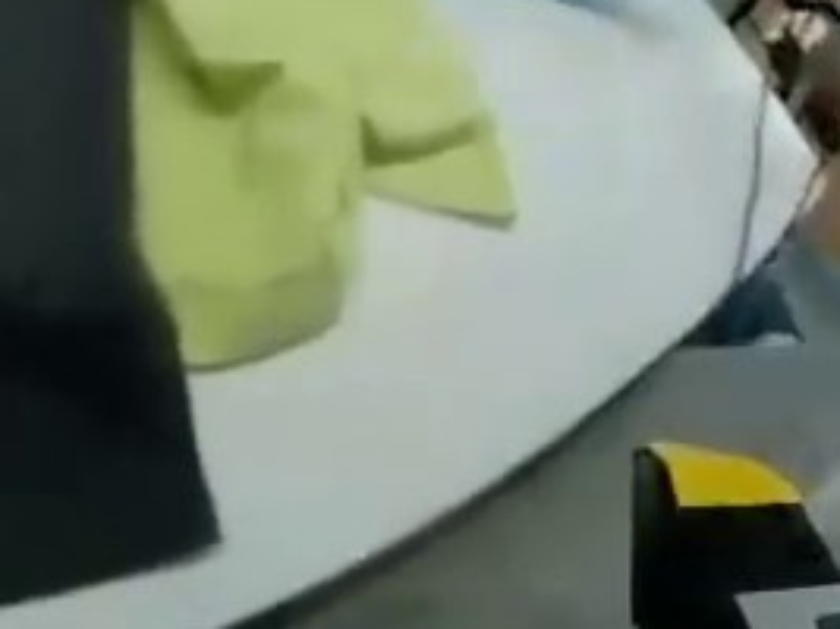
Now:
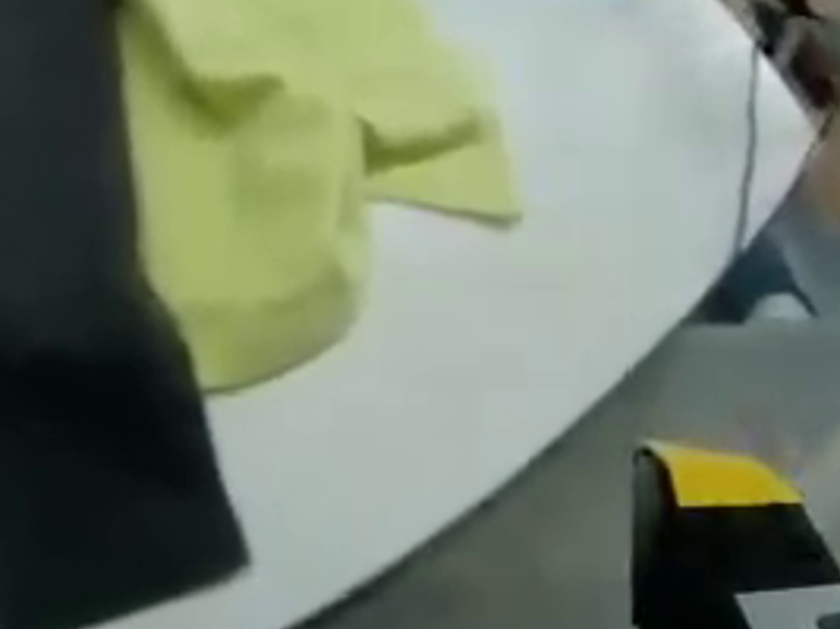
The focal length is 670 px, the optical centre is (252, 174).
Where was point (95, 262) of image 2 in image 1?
[89, 231]
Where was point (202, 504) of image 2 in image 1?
[179, 479]
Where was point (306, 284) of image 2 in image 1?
[298, 268]
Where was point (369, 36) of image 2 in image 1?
[375, 36]
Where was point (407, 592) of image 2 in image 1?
[384, 588]
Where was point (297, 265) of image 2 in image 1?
[290, 248]
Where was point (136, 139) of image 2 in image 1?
[139, 120]
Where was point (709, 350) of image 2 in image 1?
[701, 373]
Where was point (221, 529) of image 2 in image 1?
[197, 505]
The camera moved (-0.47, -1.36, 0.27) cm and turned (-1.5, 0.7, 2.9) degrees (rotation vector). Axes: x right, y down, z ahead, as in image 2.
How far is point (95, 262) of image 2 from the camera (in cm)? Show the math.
In image 1: (89, 231)
Lens distortion: small
Corrected for the turn = (89, 231) rotated by (1.5, -0.7, -2.9) degrees = (83, 222)
Shift in y = 222 - 262 = -40 px
Pixels from centre = 222 - 174 = 48 px
Depth = (focal length * move down - pixels from centre * move ahead) / shift = (670 * (-1.36) - 48 * 0.27) / (-40) = (-911.2 - 12.96) / (-40) = -924.16 / (-40) = 23.1 cm
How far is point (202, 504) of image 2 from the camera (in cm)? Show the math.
In image 1: (179, 479)
Lens distortion: too large to triangulate
Estimated depth: about 20.2 cm
